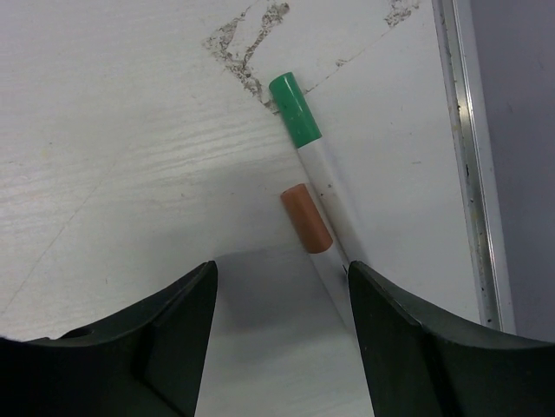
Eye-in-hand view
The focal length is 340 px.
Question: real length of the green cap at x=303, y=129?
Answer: 1.2 inches

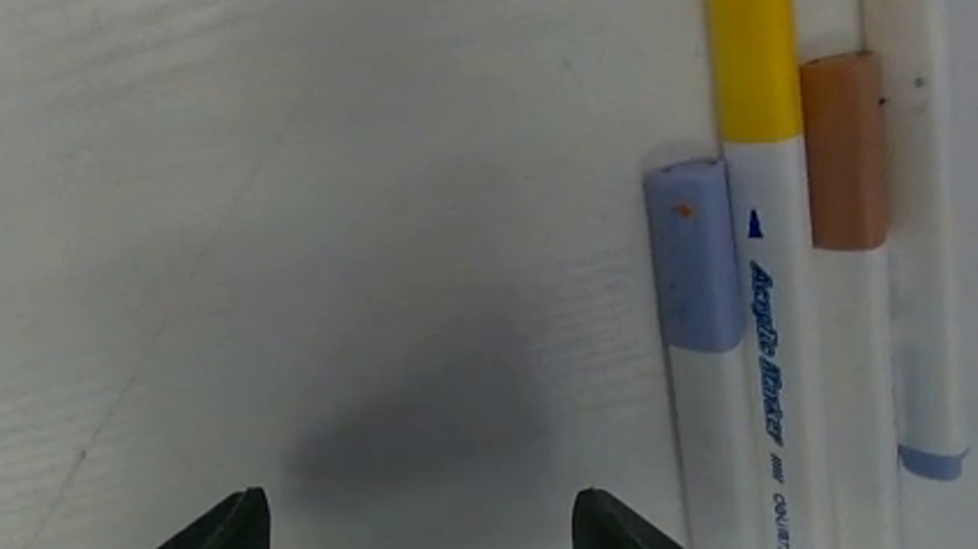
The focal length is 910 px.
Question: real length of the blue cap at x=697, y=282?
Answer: 1.3 inches

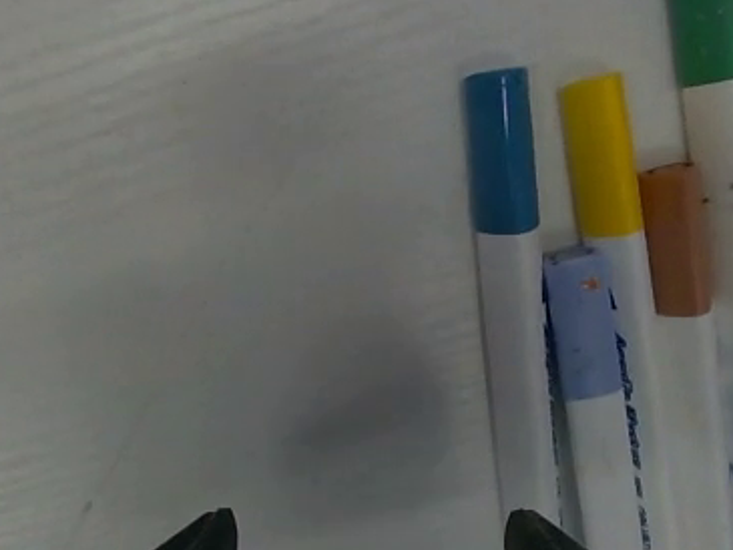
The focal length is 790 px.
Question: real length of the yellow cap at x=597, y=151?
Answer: 1.2 inches

